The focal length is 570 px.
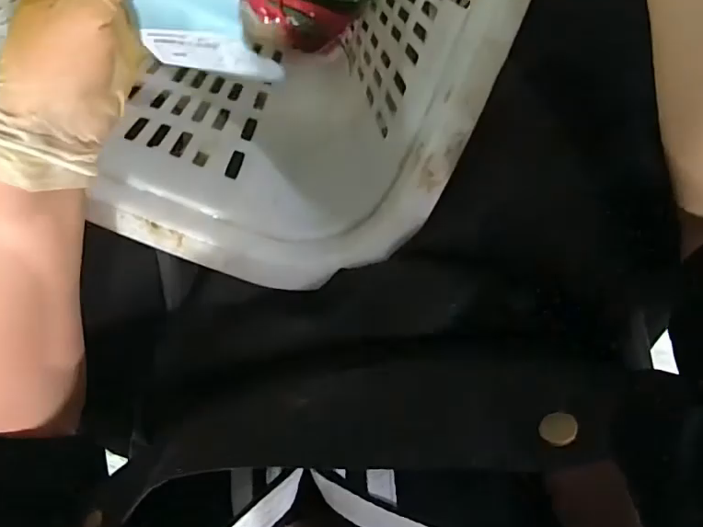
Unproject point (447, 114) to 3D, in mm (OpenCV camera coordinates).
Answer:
(53, -75, 293)

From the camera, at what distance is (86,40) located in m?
0.192

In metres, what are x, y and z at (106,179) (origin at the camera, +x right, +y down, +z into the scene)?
(-0.152, -0.050, 0.328)

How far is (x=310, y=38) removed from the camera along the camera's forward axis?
0.589m

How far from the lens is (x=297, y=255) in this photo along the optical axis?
343mm

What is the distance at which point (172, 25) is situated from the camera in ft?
0.760

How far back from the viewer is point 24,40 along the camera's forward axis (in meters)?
0.186

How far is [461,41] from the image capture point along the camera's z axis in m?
0.286

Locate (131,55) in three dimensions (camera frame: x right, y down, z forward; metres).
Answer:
(-0.107, -0.102, 0.250)

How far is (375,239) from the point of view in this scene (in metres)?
0.336

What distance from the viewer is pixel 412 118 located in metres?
0.326

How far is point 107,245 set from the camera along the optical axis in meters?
0.333
